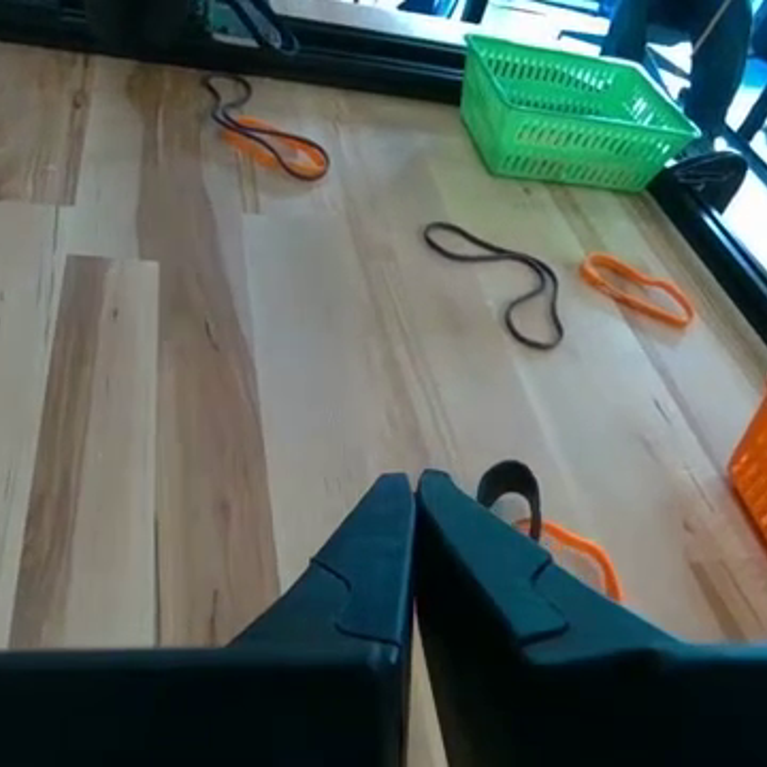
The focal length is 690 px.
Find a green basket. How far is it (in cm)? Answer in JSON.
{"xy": [569, 118], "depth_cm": 45.4}
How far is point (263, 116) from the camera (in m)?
0.474
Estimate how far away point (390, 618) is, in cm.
6.2
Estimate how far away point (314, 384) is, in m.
0.317
